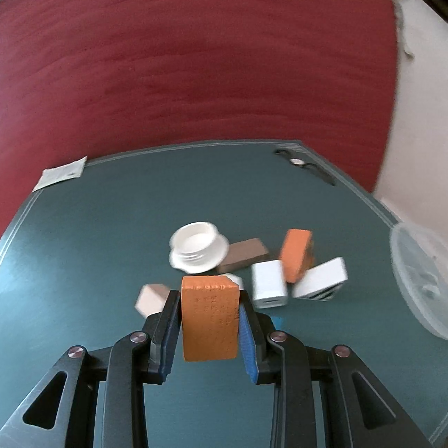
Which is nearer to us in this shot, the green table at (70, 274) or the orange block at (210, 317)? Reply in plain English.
Looks like the orange block.
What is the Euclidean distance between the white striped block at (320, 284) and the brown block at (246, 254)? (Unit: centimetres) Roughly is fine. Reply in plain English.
~9 cm
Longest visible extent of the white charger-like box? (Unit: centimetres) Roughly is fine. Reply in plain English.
I'd guess 5 cm.
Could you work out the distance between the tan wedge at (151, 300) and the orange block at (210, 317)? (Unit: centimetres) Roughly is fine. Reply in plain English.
11 cm
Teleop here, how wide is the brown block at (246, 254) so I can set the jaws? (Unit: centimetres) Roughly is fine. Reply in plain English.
Looks like 3 cm.
